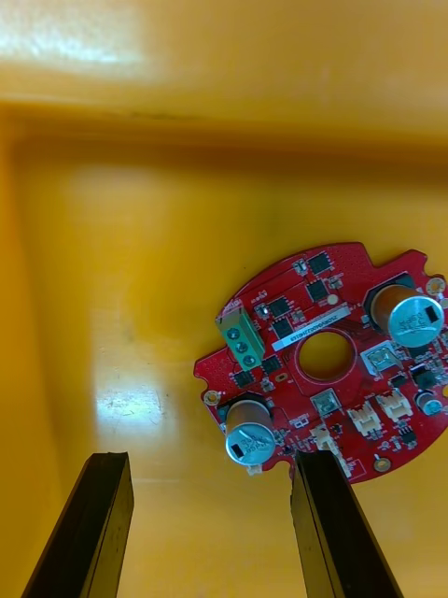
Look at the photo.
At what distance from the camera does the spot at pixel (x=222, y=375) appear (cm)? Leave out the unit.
13.0
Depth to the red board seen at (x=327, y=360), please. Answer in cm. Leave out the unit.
13.1
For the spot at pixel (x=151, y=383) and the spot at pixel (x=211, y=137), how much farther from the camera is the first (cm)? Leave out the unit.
3.1
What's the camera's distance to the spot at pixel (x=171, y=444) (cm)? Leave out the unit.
14.8
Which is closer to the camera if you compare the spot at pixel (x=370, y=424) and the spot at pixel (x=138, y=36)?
spot at pixel (x=138, y=36)
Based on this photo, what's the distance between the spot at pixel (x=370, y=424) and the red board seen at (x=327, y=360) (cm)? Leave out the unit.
2.8
